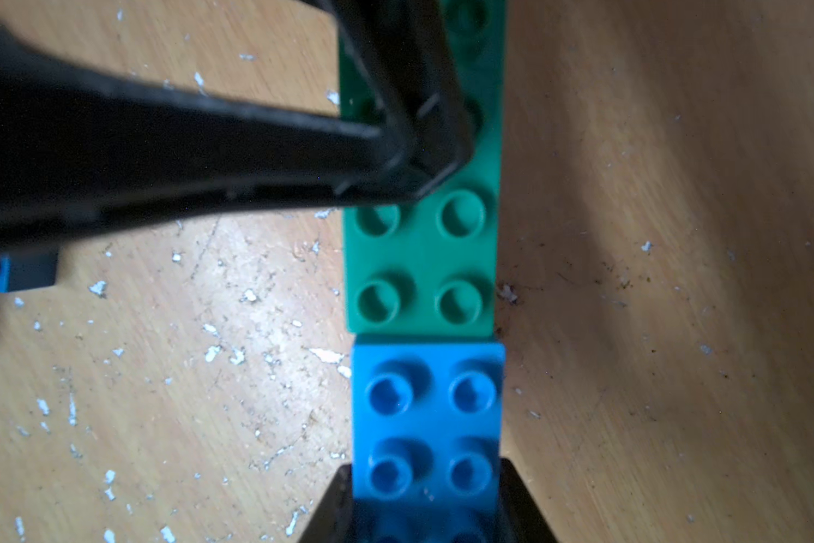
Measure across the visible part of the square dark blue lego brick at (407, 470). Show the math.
Real size ≈ 2.8 cm
Edges: (353, 469), (498, 474)
Size in the image = √((498 - 353)² + (474 - 469)²) = 145 px
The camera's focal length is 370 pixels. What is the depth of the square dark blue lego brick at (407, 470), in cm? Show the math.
Distance from the camera = focal length · real size / size in the image = 370 · 2.8 / 145 = 7.1 cm
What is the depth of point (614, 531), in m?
0.157
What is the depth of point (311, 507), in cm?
16.5
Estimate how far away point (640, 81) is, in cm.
14.0
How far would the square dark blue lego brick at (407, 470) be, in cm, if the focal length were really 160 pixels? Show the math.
Distance from the camera = focal length · real size / size in the image = 160 · 2.8 / 145 = 3.1 cm
